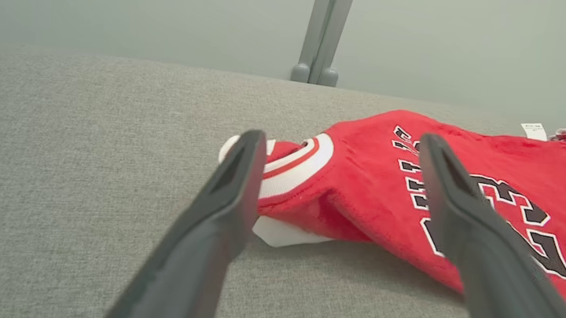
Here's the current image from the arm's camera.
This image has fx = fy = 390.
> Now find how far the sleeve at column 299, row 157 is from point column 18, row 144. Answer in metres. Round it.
~0.19 metres
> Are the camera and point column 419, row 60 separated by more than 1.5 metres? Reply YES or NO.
NO
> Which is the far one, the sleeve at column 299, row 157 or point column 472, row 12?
Point column 472, row 12
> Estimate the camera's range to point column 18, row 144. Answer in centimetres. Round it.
~28 centimetres
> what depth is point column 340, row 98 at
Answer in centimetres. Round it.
~46 centimetres
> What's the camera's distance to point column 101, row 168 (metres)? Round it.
~0.27 metres
